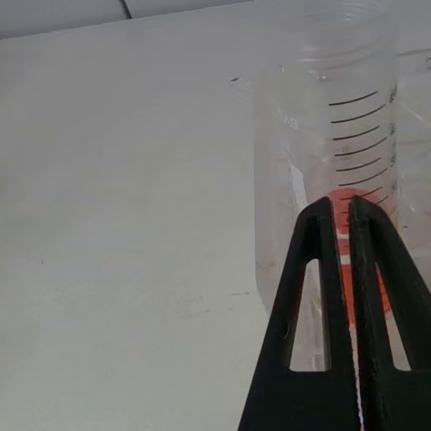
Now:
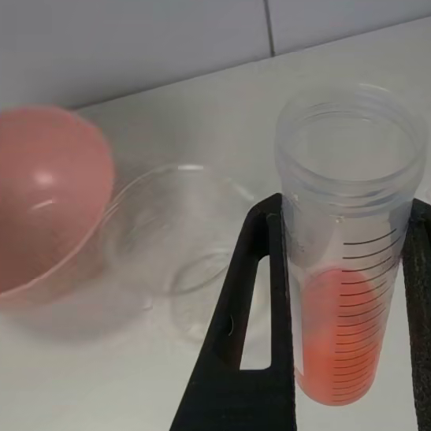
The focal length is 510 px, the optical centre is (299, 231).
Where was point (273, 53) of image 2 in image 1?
[128, 15]
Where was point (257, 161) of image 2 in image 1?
[23, 149]
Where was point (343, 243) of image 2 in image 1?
moved
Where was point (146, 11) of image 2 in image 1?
out of view
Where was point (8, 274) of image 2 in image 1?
out of view
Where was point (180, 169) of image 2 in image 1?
out of view
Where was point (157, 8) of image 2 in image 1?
out of view
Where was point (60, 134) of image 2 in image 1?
out of view
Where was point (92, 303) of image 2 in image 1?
out of view
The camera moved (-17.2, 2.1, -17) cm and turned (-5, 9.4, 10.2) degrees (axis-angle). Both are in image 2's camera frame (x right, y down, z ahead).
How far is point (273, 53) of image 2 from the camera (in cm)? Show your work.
Same point in image 1: (128, 15)
Lens distortion: small
Corrected for the turn = (128, 15) rotated by (5, -9.4, -10.2) degrees = (-27, -13)
Shift in x = -27 - 273 = -300 px
Pixels from centre = -27 - 299 = -326 px
Depth = (focal length · move right - pixels from centre · move ahead) / shift = (510 · (-17.2) - (-326) · (-17)) / (-300) = (-8772 - 5542) / (-300) = -14314 / (-300) = 47.7 cm
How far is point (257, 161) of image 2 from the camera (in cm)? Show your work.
Same point in image 1: (23, 149)
Lens distortion: small
Corrected for the turn = (23, 149) rotated by (5, -9.4, -10.2) degrees = (-118, 156)
Shift in x = -118 - 257 = -375 px
Pixels from centre = -118 - 299 = -417 px
Depth = (focal length · move right - pixels from centre · move ahead) / shift = (510 · (-17.2) - (-417) · (-17)) / (-375) = (-8772 - 7089) / (-375) = -15861 / (-375) = 42.3 cm
